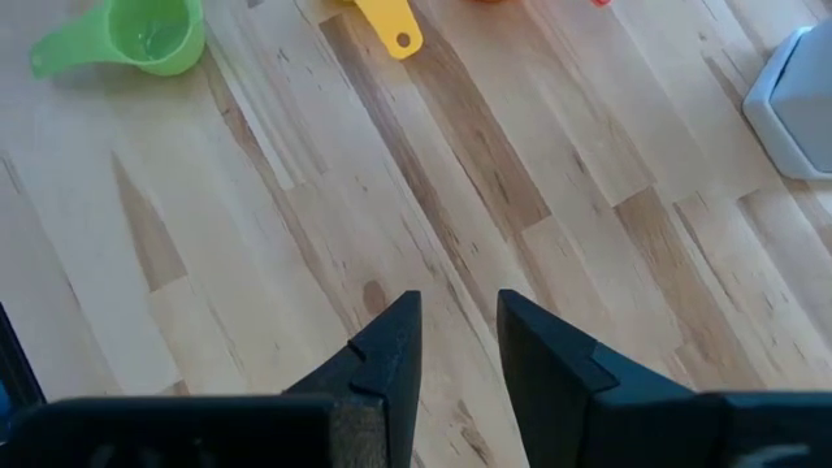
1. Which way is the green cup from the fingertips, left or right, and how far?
Left by 23.2 centimeters
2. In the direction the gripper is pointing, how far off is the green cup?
26.7 centimeters
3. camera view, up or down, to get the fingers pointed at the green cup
Up
